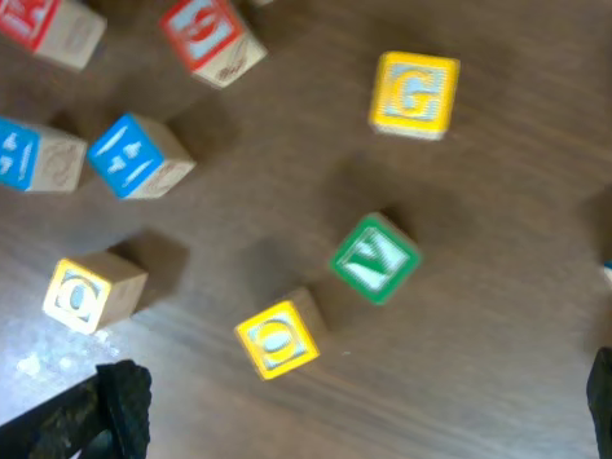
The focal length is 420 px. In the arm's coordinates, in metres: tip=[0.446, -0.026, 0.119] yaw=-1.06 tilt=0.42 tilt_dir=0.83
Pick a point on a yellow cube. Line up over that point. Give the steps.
Yellow cube: at (273, 335)
Going straight down, the gripper lands at: (383, 296)
Gap right in the picture ~ -0.052 m
Gap up in the picture ~ -0.021 m
Picture right, in the arm's axes = (cos(yaw), sin(yaw)) = (cos(-1.06), sin(-1.06)) = (0.489, -0.872)
Picture up, in the arm's axes = (-sin(yaw), cos(yaw)) = (0.872, 0.489)
Move = gap right * picture right + gap up * picture up = -0.052 * (0.489, -0.872) + (-0.021) * (0.872, 0.489) = (-0.044, 0.035) m
New position = tip + move = (0.446, -0.026) + (-0.044, 0.035) = (0.402, 0.009) m
Distance to move = sqrt((-0.044)**2 + 0.035**2) = 0.056 m
Lined up before the move (within 0.02 m)? 0.056 >= 0.02, so no
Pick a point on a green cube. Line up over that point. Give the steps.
Green cube: at (377, 259)
Going straight down, the gripper lands at: (383, 296)
Gap right in the picture ~ -0.003 m
Gap up in the picture ~ 0.017 m
Picture right, in the arm's axes = (cos(yaw), sin(yaw)) = (cos(-1.06), sin(-1.06)) = (0.489, -0.872)
Picture up, in the arm's axes = (-sin(yaw), cos(yaw)) = (0.872, 0.489)
Move = gap right * picture right + gap up * picture up = -0.003 * (0.489, -0.872) + 0.017 * (0.872, 0.489) = (0.013, 0.011) m
New position = tip + move = (0.446, -0.026) + (0.013, 0.011) = (0.459, -0.015) m
Distance to move = sqrt(0.013**2 + 0.011**2) = 0.017 m
Lined up before the move (within 0.02 m)? 0.017 < 0.02, so yes
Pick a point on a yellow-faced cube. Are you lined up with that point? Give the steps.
Yellow-faced cube: at (414, 89)
Going straight down, the gripper lands at: (383, 296)
Gap right in the picture ~ 0.012 m
Gap up in the picture ~ 0.092 m
Picture right, in the arm's axes = (cos(yaw), sin(yaw)) = (cos(-1.06), sin(-1.06)) = (0.489, -0.872)
Picture up, in the arm's axes = (-sin(yaw), cos(yaw)) = (0.872, 0.489)
Move = gap right * picture right + gap up * picture up = 0.012 * (0.489, -0.872) + 0.092 * (0.872, 0.489) = (0.086, 0.035) m
New position = tip + move = (0.446, -0.026) + (0.086, 0.035) = (0.532, 0.009) m
Distance to move = sqrt(0.086**2 + 0.035**2) = 0.093 m
Lined up (within 0.02 m)? 0.093 >= 0.02, so no
